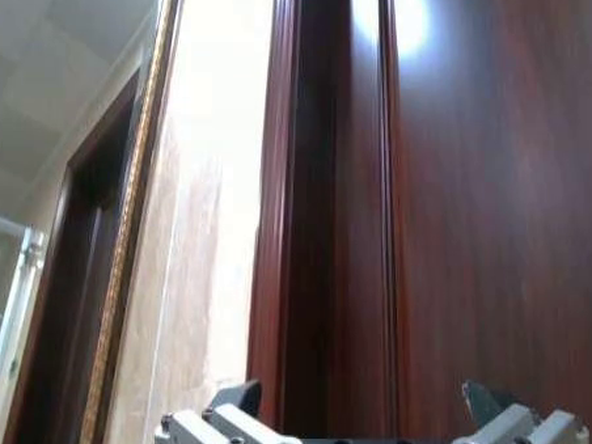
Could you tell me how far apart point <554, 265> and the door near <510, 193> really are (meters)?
0.096 meters

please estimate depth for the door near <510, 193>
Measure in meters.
0.530 meters

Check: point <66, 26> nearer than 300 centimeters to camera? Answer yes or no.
Yes

